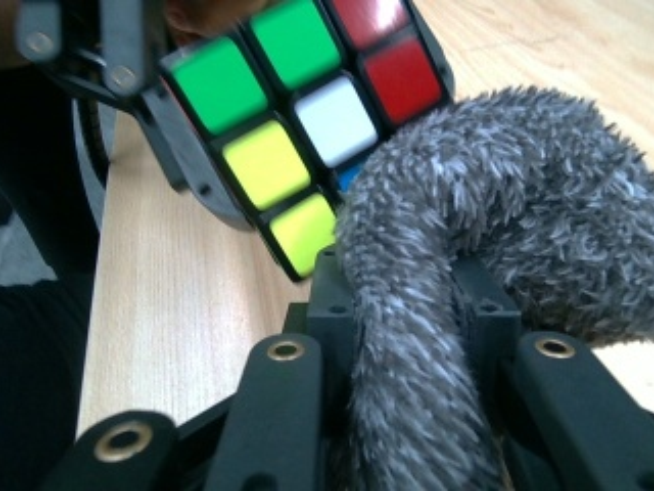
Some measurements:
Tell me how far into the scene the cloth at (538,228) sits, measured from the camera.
About 7.7 cm
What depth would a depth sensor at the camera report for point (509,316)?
About 7.0 cm
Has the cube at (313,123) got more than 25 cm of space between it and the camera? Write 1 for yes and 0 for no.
0
